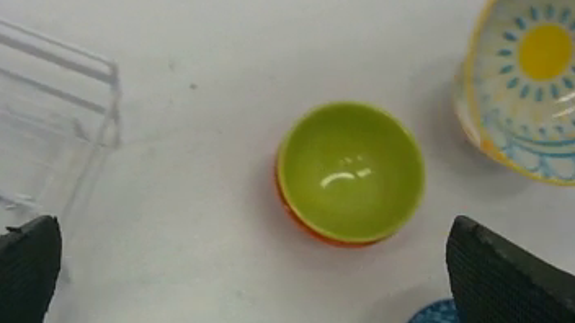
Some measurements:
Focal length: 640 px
Fingertips: closer than 70 cm to the lime-green bowl at <348, 170>? Yes or no?
=> yes
Which direction and how far sideways to align the fingertips with the white flower-patterned bowl at <549, 103> (centimetres)?
=> right by 15.6 cm
What advance is still needed to bring the fingertips level with the white flower-patterned bowl at <549, 103> (centimetres)?
=> 17.3 cm
